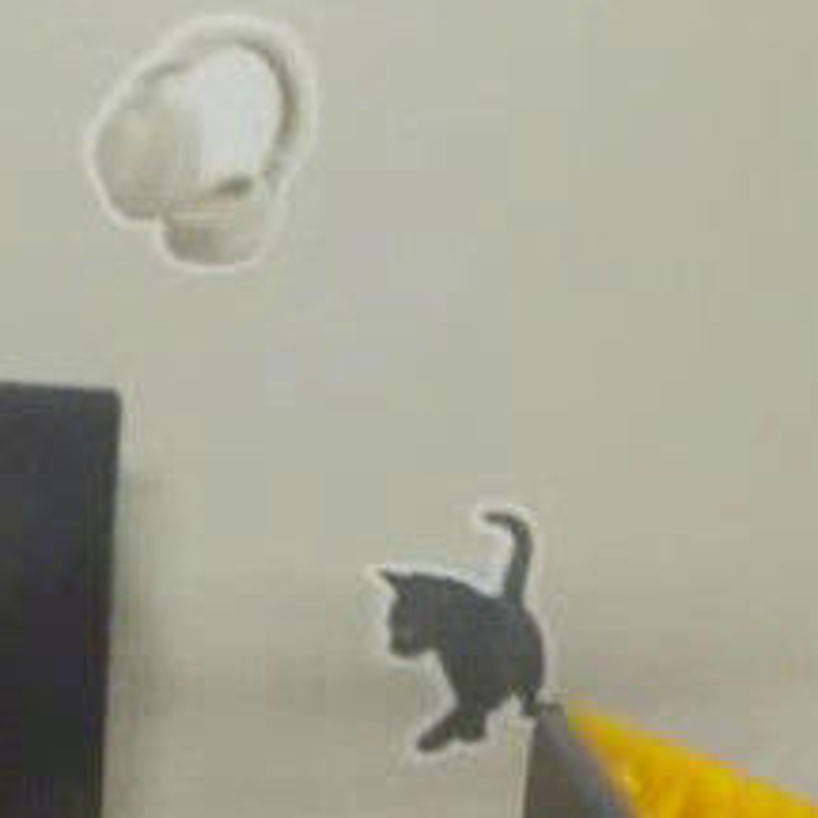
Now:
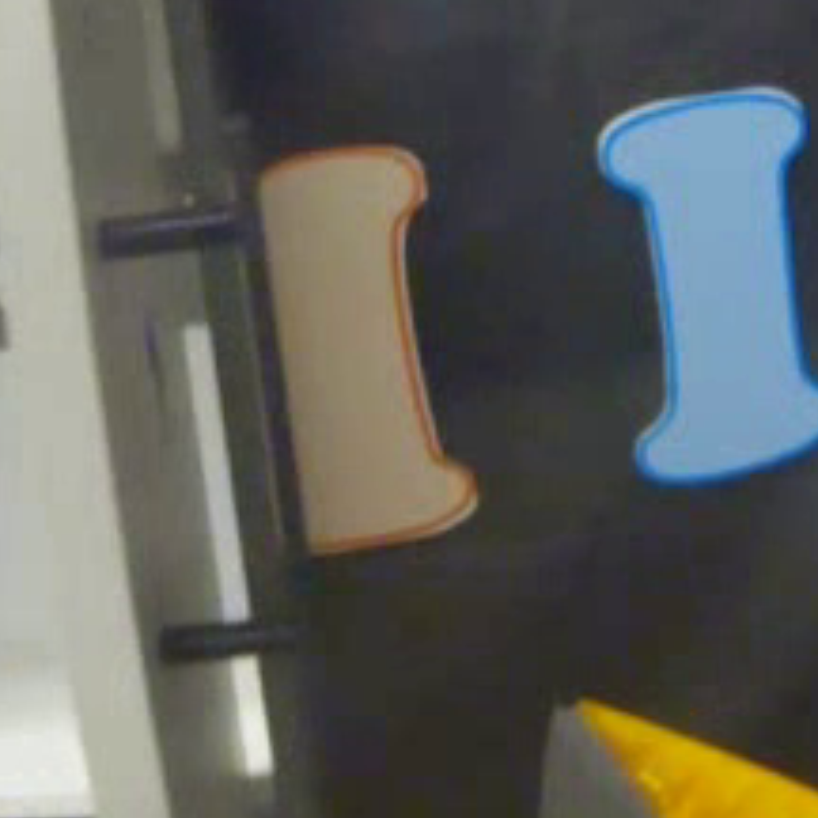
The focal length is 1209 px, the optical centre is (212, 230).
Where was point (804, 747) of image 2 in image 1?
out of view
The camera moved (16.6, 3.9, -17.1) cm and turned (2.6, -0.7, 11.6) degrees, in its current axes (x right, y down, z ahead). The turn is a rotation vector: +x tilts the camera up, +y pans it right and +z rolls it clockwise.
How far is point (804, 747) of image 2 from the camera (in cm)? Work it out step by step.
Match in image 1: out of view, so can't triangulate
Depth: about 79.9 cm
